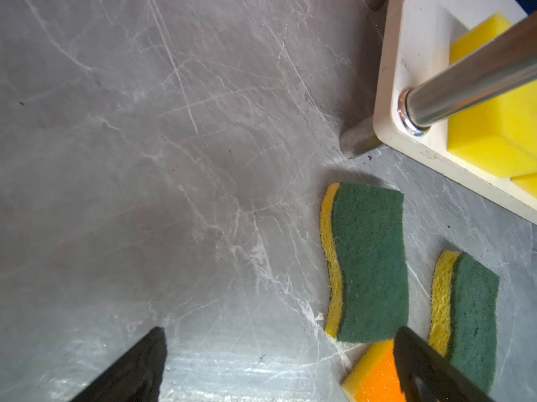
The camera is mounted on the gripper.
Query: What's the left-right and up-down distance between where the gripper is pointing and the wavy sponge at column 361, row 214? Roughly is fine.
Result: Slide 6 centimeters to the right and 0 centimeters up.
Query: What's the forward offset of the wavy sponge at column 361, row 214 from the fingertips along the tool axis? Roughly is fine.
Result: 10 centimeters ahead.
